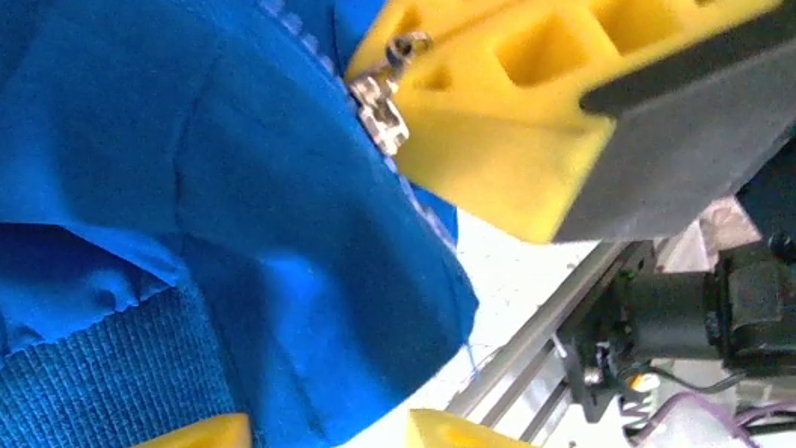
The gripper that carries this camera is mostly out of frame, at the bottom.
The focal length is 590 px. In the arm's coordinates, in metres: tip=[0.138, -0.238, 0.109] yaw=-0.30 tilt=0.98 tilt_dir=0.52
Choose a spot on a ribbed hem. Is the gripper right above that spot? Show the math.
Ribbed hem: at (70, 401)
Where the gripper would land: (176, 417)
Gap right in the picture ~ -0.019 m
Gap up in the picture ~ 0.004 m
Picture right, in the arm's axes = (cos(yaw), sin(yaw)) = (cos(-0.30), sin(-0.30)) = (0.955, -0.296)
Picture up, in the arm's axes = (-sin(yaw), cos(yaw)) = (0.296, 0.955)
Move = gap right * picture right + gap up * picture up = -0.019 * (0.955, -0.296) + 0.004 * (0.296, 0.955) = (-0.017, 0.009) m
New position = tip + move = (0.138, -0.238) + (-0.017, 0.009) = (0.121, -0.229) m
Length of the move = sqrt((-0.017)**2 + 0.009**2) = 0.019 m
Lined up (within 0.02 m)? 0.019 < 0.02, so yes
